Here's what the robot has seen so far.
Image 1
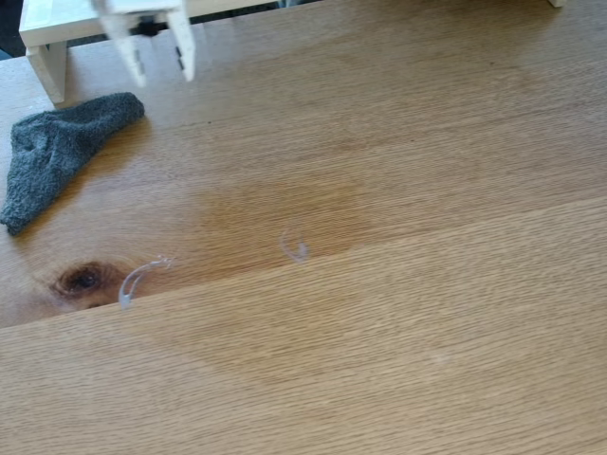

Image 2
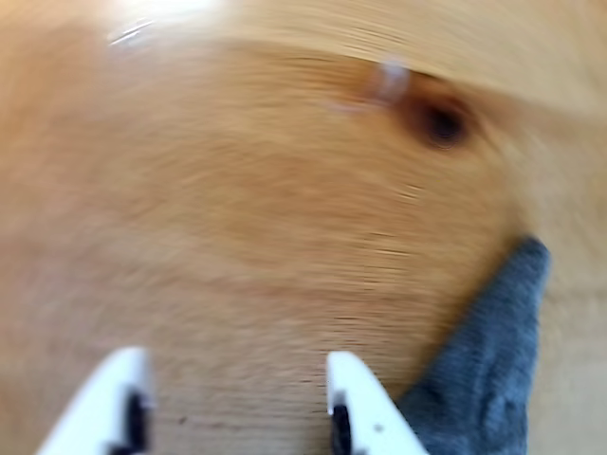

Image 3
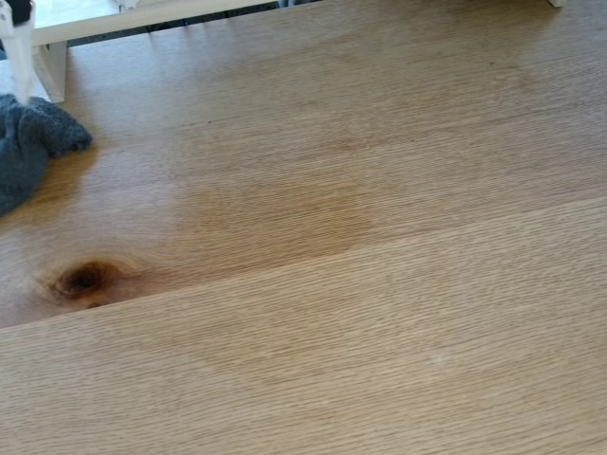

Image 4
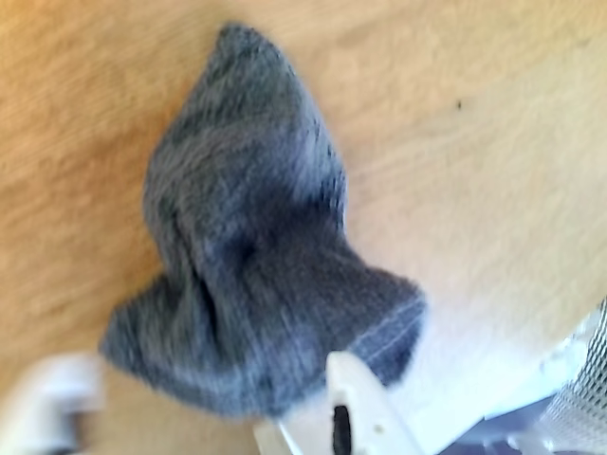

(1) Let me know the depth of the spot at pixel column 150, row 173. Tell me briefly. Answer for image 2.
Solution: Estimated at 12.1 centimetres.
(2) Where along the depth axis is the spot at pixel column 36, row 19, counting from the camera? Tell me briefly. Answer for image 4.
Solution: Around 11.8 centimetres.
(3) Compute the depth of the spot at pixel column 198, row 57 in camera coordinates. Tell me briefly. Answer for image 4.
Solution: Approximately 12.9 centimetres.
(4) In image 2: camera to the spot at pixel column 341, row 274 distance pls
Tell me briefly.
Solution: Approximately 12.6 centimetres.
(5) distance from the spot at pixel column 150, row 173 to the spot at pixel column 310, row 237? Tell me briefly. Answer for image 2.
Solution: 9.0 centimetres or so.
